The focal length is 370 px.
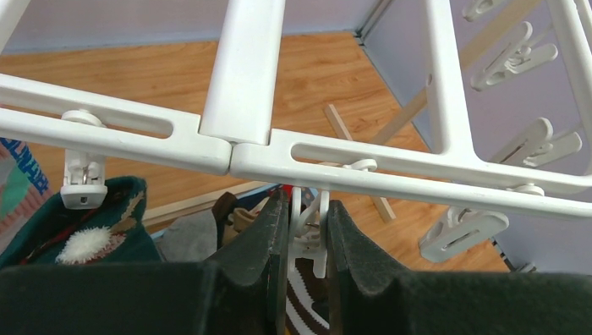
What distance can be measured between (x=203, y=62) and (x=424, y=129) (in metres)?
0.553

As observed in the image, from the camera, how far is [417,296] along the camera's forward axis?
0.033m

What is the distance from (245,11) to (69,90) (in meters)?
0.074

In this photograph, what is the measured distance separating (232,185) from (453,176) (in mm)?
501

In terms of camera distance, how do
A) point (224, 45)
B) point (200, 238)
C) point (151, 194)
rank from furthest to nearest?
point (151, 194) → point (200, 238) → point (224, 45)

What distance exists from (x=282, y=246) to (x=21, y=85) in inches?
3.73

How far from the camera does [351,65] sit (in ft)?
2.974

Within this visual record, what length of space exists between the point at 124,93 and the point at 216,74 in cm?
56.0

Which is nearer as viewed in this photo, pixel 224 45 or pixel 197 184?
pixel 224 45

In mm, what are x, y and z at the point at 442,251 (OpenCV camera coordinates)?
(78, 45, 191)

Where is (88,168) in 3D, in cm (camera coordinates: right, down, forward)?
(-6.6, 0.0, 11.9)

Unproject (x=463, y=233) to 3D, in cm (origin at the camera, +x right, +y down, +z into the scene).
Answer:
(8.3, 3.2, 17.7)

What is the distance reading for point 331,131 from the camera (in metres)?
0.770

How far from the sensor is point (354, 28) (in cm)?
100.4

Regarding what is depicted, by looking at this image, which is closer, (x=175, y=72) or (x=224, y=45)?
(x=224, y=45)

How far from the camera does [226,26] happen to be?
0.148 m

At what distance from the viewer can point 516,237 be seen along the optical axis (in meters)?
0.828

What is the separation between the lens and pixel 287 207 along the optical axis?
0.131m

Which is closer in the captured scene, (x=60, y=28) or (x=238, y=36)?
(x=238, y=36)

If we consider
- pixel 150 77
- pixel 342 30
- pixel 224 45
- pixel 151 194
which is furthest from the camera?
pixel 342 30

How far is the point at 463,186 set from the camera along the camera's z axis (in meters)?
0.140

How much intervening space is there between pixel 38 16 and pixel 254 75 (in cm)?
60.4

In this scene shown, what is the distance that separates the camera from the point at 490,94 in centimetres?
77.8
